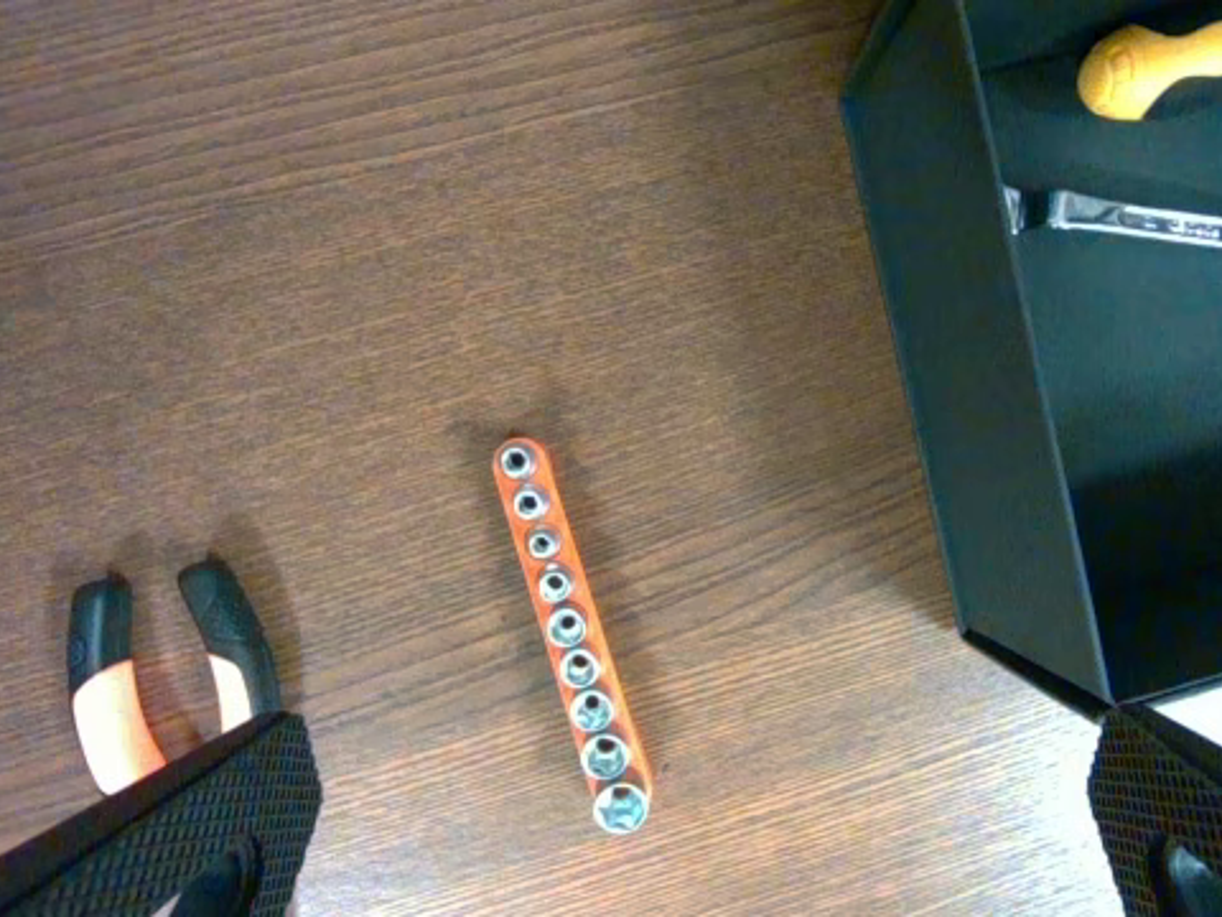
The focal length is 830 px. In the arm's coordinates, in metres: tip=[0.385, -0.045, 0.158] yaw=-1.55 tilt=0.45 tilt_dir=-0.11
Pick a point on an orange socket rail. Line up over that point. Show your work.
Orange socket rail: at (614, 762)
Where the gripper would land: (674, 563)
Offset right in the image: about -0.017 m
Offset up in the image: about -0.056 m
Image right, in the arm's axes = (cos(yaw), sin(yaw)) = (cos(-1.55), sin(-1.55)) = (0.021, -1.000)
Image up, in the arm's axes = (-sin(yaw), cos(yaw)) = (1.000, 0.021)
Move = offset right * image right + offset up * image up = -0.017 * (0.021, -1.000) + (-0.056) * (1.000, 0.021) = (-0.056, 0.016) m
New position = tip + move = (0.385, -0.045) + (-0.056, 0.016) = (0.329, -0.029) m
Length of the move = sqrt((-0.056)^2 + 0.016^2) = 0.058 m
Lined up already (within 0.02 m)? 0.058 >= 0.02, so no
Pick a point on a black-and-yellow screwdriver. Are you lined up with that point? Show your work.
Black-and-yellow screwdriver: at (1213, 52)
Where the gripper would land: (674, 563)
Offset right in the image: about 0.156 m
Offset up in the image: about 0.154 m
Image right, in the arm's axes = (cos(yaw), sin(yaw)) = (cos(-1.55), sin(-1.55)) = (0.021, -1.000)
Image up, in the arm's axes = (-sin(yaw), cos(yaw)) = (1.000, 0.021)
Move = offset right * image right + offset up * image up = 0.156 * (0.021, -1.000) + 0.154 * (1.000, 0.021) = (0.157, -0.153) m
New position = tip + move = (0.385, -0.045) + (0.157, -0.153) = (0.542, -0.198) m
Length of the move = sqrt(0.157^2 + (-0.153)^2) = 0.219 m
Lined up (within 0.02 m)? 0.219 >= 0.02, so no
